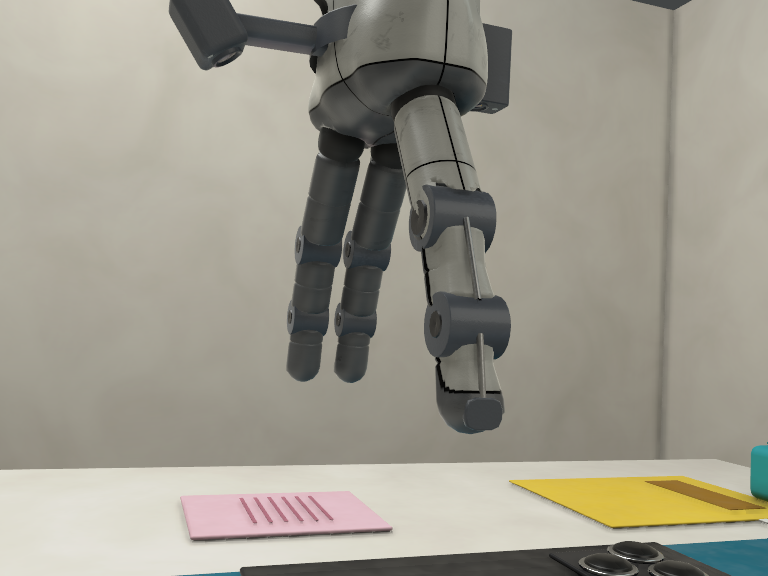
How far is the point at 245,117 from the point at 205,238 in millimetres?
417

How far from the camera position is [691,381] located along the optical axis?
2691 mm

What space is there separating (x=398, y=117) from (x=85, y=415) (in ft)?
7.07

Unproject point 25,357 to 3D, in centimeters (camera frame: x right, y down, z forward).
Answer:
(-104.8, 20.3, 209.7)

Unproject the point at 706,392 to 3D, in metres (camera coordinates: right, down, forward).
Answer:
(1.176, 0.381, 2.617)

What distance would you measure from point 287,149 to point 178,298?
0.60m

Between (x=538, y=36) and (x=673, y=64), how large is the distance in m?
0.62

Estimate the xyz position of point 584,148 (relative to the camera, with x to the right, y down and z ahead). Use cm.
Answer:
(77.0, -53.5, 275.4)

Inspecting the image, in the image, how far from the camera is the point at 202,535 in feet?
3.07

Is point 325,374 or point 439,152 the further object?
point 325,374

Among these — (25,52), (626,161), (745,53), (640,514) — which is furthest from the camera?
(626,161)

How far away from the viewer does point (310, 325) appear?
32.4 centimetres

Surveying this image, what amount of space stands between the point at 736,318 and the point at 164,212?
1967 millimetres

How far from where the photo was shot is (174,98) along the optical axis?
7.411ft

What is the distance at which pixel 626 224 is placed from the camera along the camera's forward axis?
110.48 inches

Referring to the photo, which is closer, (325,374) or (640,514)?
(640,514)

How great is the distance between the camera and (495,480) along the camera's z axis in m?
1.41

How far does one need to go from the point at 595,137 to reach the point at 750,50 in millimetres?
591

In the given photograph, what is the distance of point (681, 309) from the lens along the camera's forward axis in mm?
2765

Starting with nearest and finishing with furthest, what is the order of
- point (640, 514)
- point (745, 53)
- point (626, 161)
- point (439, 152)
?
point (439, 152) < point (640, 514) < point (745, 53) < point (626, 161)

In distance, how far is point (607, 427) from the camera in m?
2.75

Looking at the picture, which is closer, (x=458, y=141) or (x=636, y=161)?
(x=458, y=141)

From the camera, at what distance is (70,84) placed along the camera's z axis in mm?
2160
